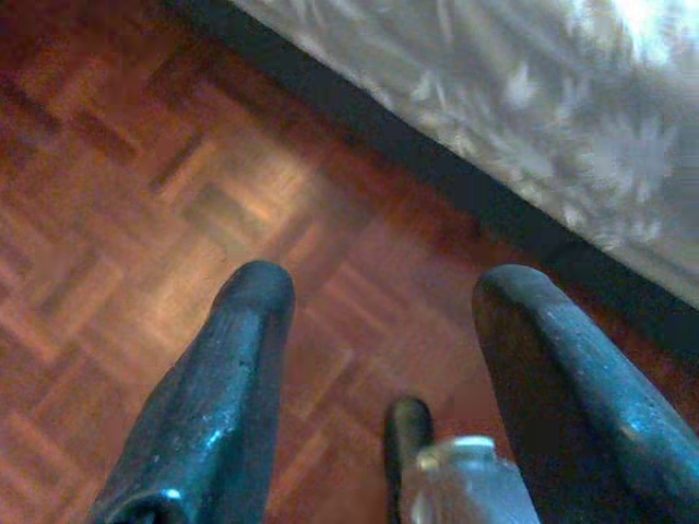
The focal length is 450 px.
The surface at (200, 199) and the surface at (237, 274) are 68.6 centimetres apart.
The photo places the surface at (182, 261) at a depth of 71.8 centimetres.
The surface at (97, 153) sits 76.3 centimetres from the camera.
From where the picture was taken, the surface at (450, 275) is about 68.9 centimetres away.
